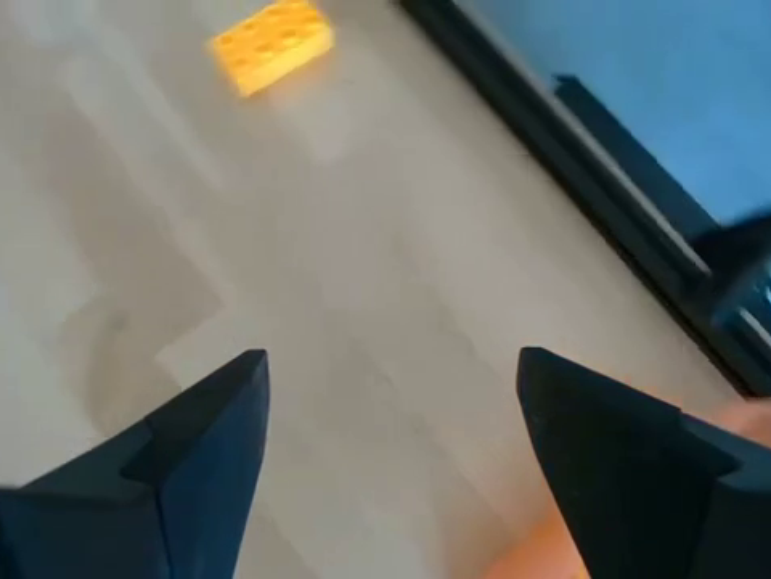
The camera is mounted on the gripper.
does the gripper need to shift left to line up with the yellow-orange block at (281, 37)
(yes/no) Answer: Yes.
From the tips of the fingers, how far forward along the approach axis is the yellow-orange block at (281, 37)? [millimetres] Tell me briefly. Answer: The gripper's remaining advance to be level with the yellow-orange block at (281, 37) is 235 mm.
